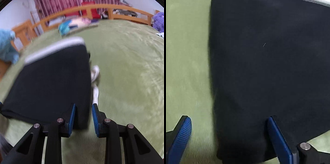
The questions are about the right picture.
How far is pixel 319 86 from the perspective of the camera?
0.515 feet

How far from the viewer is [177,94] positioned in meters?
0.14

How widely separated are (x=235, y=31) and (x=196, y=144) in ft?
0.44

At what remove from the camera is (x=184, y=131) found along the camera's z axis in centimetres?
9.6

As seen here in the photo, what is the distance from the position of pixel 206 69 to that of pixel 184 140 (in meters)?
0.10

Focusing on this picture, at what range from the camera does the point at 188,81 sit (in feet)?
0.50

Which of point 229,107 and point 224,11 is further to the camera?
point 224,11

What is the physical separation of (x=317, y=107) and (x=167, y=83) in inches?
6.93

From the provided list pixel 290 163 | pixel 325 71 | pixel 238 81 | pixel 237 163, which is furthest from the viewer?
pixel 325 71

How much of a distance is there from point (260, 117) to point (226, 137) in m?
0.04

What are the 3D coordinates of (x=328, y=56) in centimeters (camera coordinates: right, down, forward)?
(11.5, -3.5, 17.6)

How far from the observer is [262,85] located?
14.2cm

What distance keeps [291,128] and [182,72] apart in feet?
0.45

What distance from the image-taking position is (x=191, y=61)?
0.547 feet

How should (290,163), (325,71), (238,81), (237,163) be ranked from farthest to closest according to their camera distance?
(325,71)
(238,81)
(237,163)
(290,163)

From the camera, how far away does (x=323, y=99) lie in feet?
0.50

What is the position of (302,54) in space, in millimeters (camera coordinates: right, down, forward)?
(68, -33, 167)

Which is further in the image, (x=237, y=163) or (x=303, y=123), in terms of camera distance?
(x=303, y=123)

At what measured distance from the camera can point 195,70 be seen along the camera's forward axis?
6.38 inches

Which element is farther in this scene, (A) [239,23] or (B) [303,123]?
(A) [239,23]

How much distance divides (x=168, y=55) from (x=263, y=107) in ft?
0.44

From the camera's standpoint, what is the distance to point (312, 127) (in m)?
0.14

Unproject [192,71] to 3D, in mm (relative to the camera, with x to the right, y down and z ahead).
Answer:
(-66, -13, 161)
